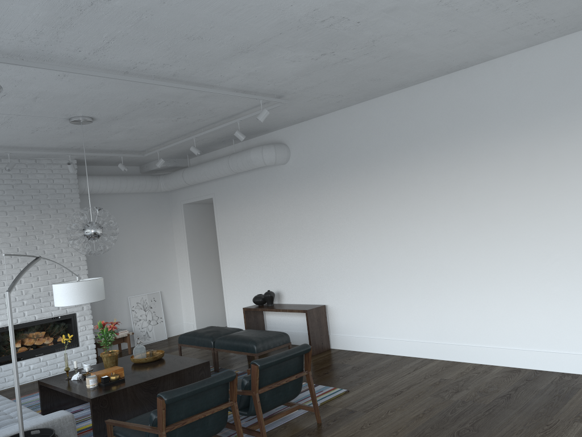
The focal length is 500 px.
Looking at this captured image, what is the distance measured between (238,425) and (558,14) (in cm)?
422

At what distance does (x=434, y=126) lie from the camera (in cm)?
577

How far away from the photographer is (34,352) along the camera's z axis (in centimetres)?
723

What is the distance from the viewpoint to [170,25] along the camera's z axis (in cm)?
356

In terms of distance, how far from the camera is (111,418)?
4636mm

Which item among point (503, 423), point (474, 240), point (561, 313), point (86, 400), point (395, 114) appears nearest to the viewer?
point (503, 423)

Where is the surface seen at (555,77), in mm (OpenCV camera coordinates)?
(2543, -1361, 4856)

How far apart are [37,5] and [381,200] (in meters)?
4.36

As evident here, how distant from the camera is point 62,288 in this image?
4397mm

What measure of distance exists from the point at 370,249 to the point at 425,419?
103 inches

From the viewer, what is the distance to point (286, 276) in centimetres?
762

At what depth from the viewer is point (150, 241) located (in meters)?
9.36

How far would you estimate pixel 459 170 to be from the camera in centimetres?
559

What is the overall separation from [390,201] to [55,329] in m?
5.21

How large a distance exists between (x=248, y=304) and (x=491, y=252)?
4.20m

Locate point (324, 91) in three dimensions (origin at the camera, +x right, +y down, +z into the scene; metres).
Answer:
(0.38, -1.44, 5.75)

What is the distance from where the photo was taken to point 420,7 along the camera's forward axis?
3740 millimetres

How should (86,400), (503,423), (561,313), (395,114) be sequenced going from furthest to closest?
(395,114), (561,313), (86,400), (503,423)

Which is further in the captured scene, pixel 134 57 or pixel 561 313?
pixel 561 313

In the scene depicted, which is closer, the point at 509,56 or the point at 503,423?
the point at 503,423

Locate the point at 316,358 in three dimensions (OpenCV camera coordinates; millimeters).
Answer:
(331, 1835, 6601)

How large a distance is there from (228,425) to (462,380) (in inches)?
94.1
